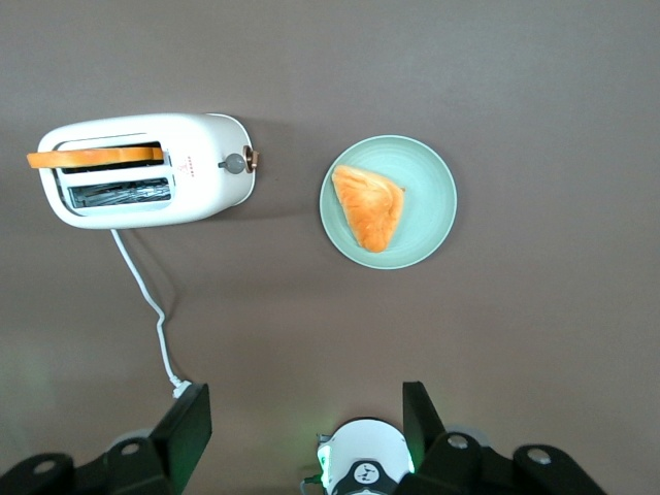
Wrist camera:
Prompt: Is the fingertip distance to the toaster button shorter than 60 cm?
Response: yes

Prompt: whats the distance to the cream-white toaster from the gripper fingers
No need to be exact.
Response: 40 cm

